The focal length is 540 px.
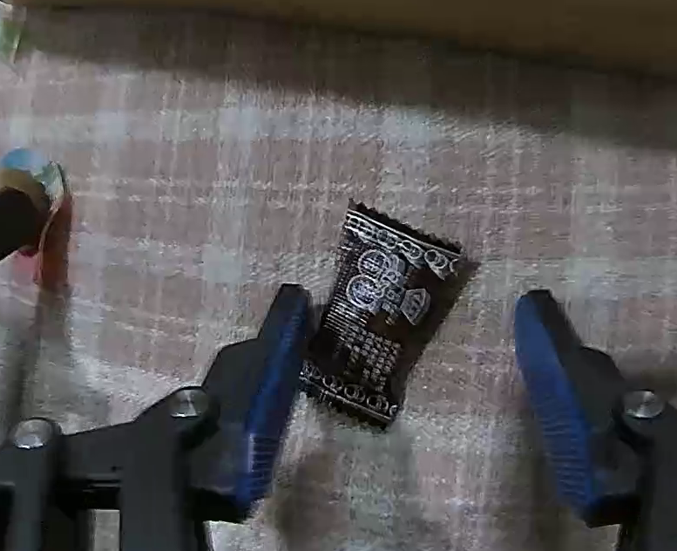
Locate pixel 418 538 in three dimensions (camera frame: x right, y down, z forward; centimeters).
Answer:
(1.8, 7.0, 12.8)

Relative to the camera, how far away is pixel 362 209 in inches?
5.26

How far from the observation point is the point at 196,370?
14.8 centimetres

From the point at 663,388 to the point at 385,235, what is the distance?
0.080m

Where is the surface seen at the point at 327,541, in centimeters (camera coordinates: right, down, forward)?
(-0.5, 7.4, 13.5)

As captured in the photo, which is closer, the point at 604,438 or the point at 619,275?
the point at 604,438

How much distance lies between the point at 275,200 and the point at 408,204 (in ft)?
0.116

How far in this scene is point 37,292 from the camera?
16.6 centimetres

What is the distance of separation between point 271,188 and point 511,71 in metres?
0.070

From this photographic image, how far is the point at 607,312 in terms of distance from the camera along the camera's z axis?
11.7 cm

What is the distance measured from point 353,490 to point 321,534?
1.8 centimetres

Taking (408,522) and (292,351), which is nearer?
(292,351)

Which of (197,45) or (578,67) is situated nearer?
(578,67)

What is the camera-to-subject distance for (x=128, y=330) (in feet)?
0.507

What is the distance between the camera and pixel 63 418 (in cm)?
16.2

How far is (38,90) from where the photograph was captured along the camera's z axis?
0.169m

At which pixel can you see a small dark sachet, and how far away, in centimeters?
(382, 312), 13.0 centimeters

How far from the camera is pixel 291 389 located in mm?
103
